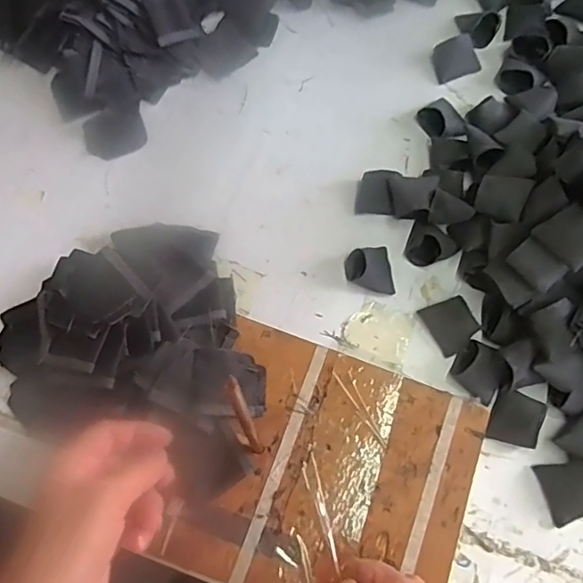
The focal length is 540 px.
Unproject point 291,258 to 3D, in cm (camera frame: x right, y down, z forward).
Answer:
(0.0, -2.8, 45.7)

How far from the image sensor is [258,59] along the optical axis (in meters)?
0.525

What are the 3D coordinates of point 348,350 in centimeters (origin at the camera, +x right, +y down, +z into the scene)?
(4.6, 4.7, 42.9)

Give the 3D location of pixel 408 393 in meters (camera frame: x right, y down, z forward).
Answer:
(0.089, 0.078, 0.407)

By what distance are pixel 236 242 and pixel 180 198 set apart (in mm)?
68

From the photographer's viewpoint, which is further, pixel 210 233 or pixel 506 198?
pixel 210 233

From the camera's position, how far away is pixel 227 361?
0.393 m

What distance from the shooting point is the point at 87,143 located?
0.487 metres

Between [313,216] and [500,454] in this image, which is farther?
[313,216]

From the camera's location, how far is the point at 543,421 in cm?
41.2

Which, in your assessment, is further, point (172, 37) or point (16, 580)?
point (172, 37)

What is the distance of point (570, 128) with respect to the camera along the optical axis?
42.1 cm

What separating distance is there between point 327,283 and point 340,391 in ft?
0.309

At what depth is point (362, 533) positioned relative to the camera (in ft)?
1.230

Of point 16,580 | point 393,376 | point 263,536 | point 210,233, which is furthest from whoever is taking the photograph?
point 210,233

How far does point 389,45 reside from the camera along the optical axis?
0.532 metres

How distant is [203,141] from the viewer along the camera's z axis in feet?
1.621

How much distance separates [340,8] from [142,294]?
363mm

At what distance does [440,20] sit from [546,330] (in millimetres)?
341

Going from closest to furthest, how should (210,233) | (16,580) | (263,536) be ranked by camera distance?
(16,580)
(263,536)
(210,233)

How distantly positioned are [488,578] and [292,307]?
24.3cm

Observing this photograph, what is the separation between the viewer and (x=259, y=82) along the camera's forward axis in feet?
1.697

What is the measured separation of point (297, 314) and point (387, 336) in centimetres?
7.5
